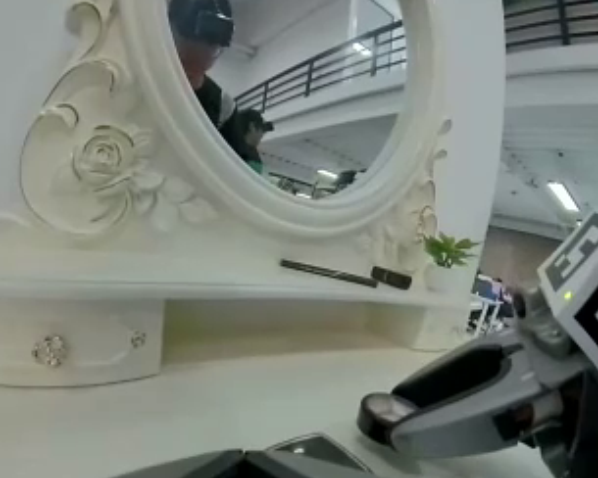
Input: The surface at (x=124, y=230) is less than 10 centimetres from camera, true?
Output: no
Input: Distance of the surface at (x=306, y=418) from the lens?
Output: 21.3 centimetres from the camera.
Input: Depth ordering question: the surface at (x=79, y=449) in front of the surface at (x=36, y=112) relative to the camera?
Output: yes
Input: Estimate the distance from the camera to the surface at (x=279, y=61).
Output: 483.8 centimetres.
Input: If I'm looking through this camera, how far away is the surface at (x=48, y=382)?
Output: I'd say 15.1 centimetres.
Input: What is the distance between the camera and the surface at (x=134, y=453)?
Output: 12.7 centimetres from the camera.
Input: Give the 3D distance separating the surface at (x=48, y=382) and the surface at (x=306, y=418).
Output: Around 20.8 centimetres, point to point.
